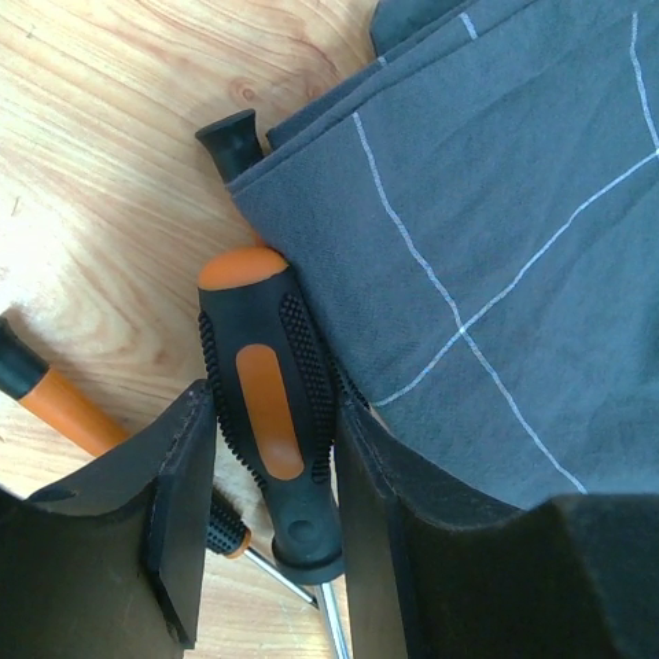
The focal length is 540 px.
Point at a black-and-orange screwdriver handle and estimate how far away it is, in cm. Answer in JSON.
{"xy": [264, 391], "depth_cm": 13.1}
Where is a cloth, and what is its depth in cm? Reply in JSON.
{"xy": [380, 234], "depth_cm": 13.5}
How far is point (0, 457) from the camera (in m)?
0.141
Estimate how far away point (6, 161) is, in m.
0.126
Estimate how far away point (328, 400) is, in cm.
13.6
